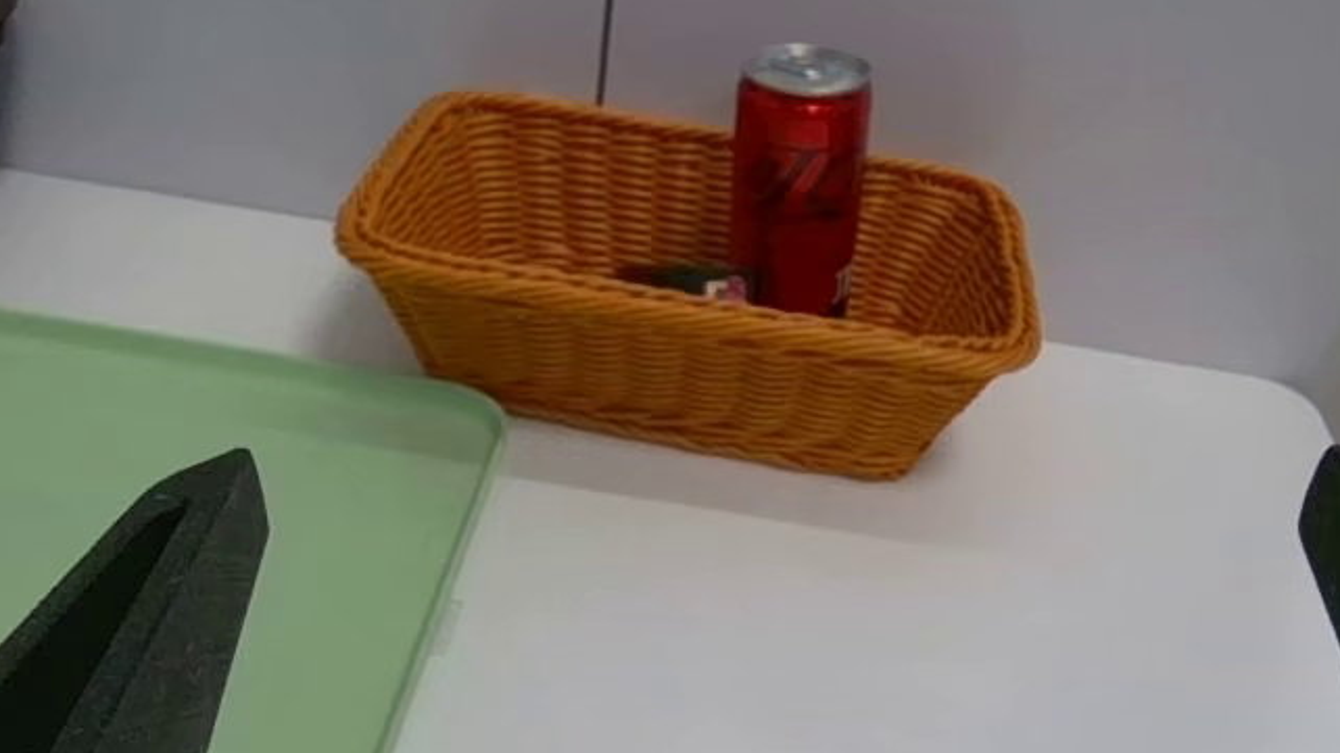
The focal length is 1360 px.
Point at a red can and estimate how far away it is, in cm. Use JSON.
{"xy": [804, 101], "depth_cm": 53.7}
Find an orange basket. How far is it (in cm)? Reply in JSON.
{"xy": [527, 195], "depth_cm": 69.3}
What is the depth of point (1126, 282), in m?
0.712
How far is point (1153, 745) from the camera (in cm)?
49.6
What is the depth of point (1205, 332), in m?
0.724
